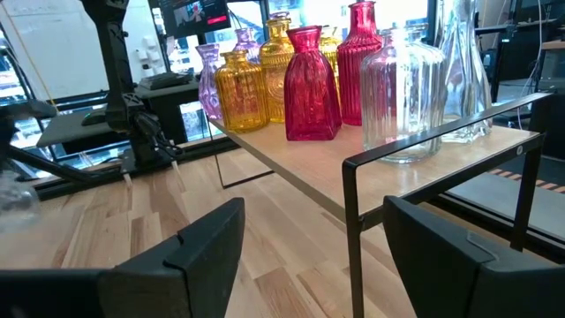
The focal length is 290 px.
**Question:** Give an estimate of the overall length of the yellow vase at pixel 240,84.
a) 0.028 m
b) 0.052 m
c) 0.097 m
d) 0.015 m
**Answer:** c) 0.097 m

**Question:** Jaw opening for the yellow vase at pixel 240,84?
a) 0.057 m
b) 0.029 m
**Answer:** a) 0.057 m

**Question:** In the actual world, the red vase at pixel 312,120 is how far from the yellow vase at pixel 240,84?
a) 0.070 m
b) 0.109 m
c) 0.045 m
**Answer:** b) 0.109 m

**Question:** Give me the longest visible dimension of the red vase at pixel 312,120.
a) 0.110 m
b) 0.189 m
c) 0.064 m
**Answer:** a) 0.110 m

